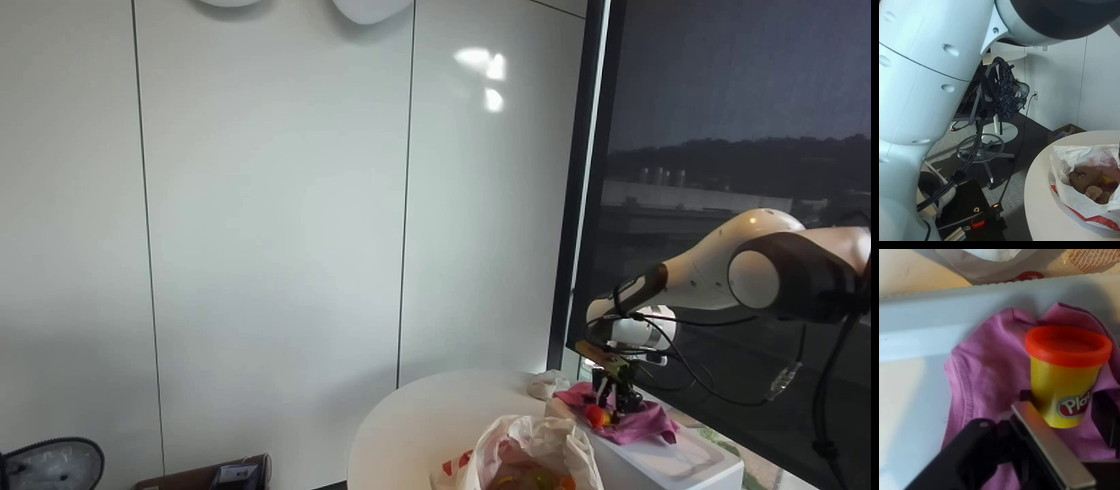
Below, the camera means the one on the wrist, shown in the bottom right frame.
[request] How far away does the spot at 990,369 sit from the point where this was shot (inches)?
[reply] about 6.8in
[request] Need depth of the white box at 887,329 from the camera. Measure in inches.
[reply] about 7.0in
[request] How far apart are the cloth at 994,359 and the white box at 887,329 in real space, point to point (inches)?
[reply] about 3.1in
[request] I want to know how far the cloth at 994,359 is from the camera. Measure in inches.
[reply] about 6.9in
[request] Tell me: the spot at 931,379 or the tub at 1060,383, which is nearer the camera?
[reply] the tub at 1060,383
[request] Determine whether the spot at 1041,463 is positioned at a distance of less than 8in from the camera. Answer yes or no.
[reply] yes
